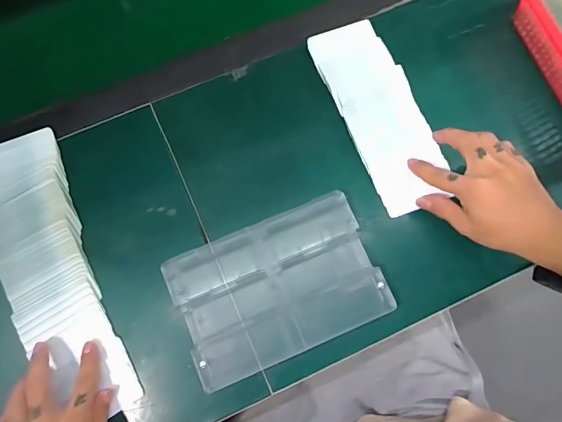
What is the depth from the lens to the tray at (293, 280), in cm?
41.8
